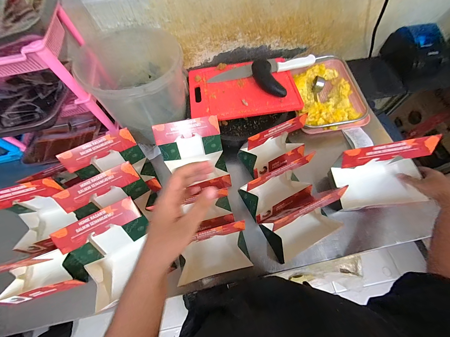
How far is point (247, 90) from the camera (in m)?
0.630
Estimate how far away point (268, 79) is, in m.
0.586
